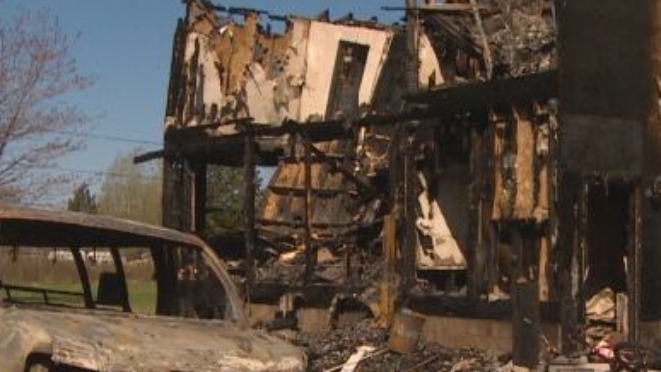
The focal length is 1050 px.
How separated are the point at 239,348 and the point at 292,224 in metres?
13.2

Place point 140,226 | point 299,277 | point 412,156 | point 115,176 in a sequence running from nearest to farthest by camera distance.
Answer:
point 140,226
point 412,156
point 299,277
point 115,176

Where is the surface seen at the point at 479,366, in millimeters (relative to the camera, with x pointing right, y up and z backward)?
(1779, -2162, -12487)

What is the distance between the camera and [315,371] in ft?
44.6

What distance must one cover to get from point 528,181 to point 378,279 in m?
3.31

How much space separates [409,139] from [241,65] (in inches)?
250

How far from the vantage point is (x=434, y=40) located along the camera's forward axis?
16928mm

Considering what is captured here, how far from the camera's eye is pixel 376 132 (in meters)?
18.7

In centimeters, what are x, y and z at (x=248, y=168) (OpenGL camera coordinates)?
(-128, 28, -1674)

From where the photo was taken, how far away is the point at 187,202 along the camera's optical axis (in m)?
19.4

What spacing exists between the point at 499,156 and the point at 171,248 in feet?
20.8

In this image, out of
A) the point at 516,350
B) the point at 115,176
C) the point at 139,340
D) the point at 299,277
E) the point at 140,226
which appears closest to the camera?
the point at 139,340

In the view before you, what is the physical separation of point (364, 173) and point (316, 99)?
201 cm

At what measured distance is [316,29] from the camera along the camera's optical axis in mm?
19815

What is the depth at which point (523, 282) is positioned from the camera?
1244 cm

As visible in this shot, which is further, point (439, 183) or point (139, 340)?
point (439, 183)

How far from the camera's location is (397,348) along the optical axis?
544 inches

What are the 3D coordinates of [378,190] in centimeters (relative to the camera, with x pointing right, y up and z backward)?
(82, -7, -1805)

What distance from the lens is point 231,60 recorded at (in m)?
20.4

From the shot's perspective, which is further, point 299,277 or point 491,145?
point 299,277

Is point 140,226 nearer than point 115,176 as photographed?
Yes

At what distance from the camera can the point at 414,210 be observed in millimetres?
14428

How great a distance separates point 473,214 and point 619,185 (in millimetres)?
1931
